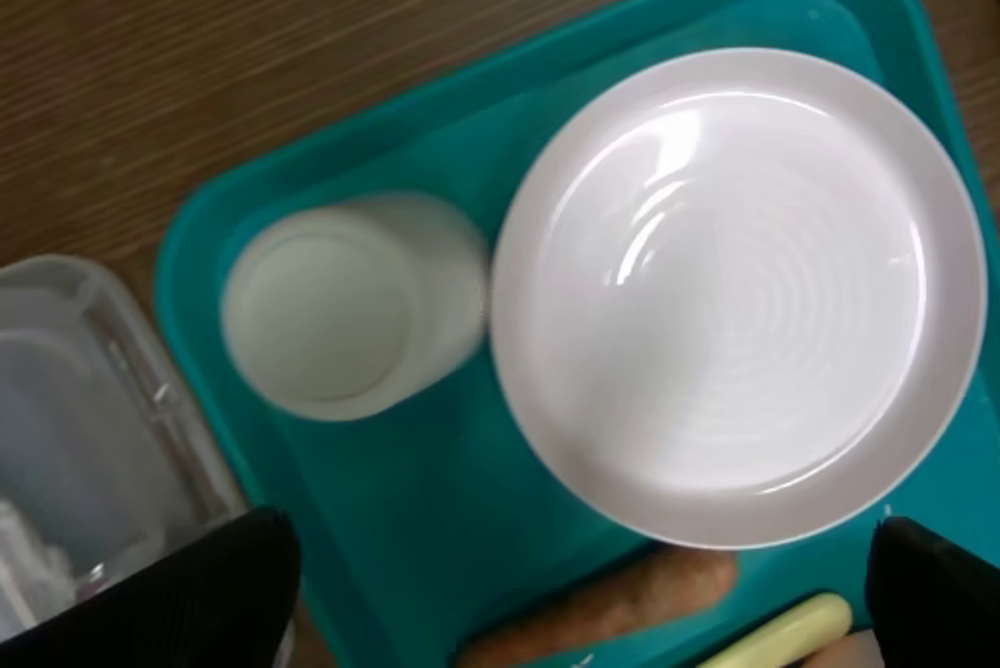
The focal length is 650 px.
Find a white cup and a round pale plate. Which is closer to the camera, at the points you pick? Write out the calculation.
White cup: at (355, 288), depth ~ 16.8 cm
Round pale plate: at (740, 290), depth ~ 25.4 cm
Depths: 16.8 < 25.4
Closer: white cup
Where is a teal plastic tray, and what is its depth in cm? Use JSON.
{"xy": [445, 529], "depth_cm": 26.5}
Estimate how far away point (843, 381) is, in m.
0.258
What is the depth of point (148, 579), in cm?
6.8
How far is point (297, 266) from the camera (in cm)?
16.6
